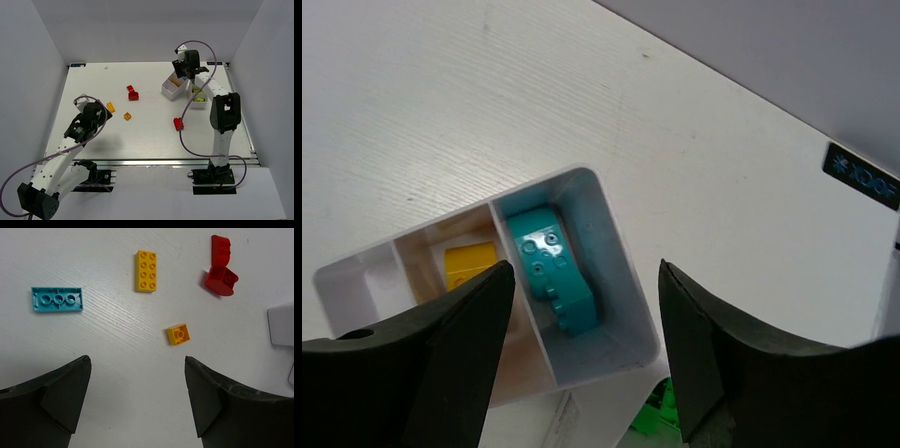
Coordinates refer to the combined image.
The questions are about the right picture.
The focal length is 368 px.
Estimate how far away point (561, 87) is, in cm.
29.6
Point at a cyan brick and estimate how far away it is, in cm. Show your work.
Pixel: (552, 271)
Endpoints: (526, 211), (580, 334)
Size in the image = sqrt((580 - 526)^2 + (334 - 211)^2) = 134 px
Actual size: about 7.3 cm
Distance = focal length * actual size / size in the image = 368 * 7.3 / 134 = 20.0 cm
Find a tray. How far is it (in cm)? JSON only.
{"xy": [624, 280], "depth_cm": 17.2}
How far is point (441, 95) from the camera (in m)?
0.272
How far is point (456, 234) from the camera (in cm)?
23.6
